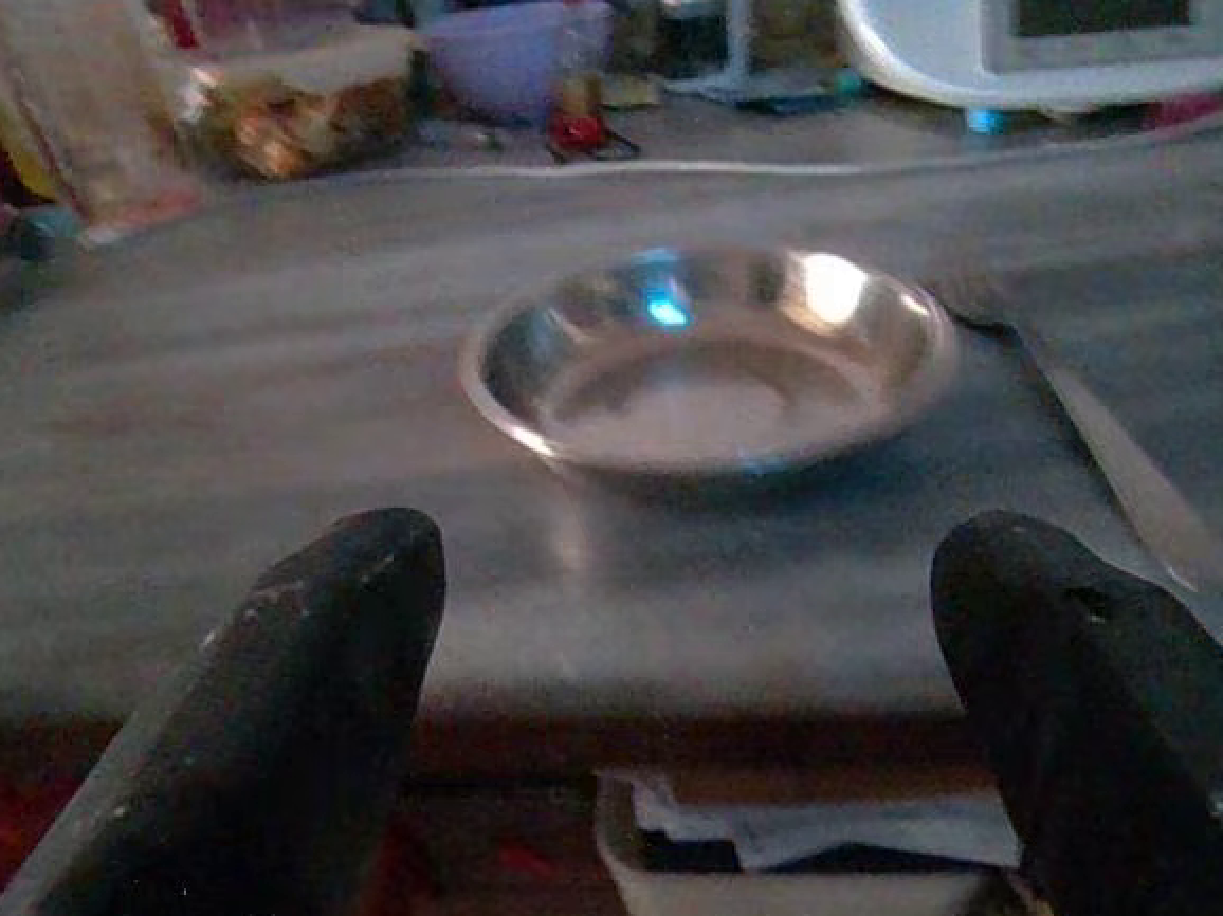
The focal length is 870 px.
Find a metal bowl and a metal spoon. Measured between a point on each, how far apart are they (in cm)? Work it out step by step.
Metal bowl: pixel (665, 364), depth ≈ 29.4 cm
Metal spoon: pixel (1192, 551), depth ≈ 21.3 cm
Gap across the image ≈ 14.2 cm
Depth gap = 29.4 - 21.3 = 8.1 cm
Straight-line distance = sqrt(gap across the image^2 + depth gap^2) = sqrt(14.2^2 + 8.1^2) = 16.3 cm
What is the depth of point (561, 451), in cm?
23.2
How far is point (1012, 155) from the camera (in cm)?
43.7
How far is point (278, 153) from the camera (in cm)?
55.8
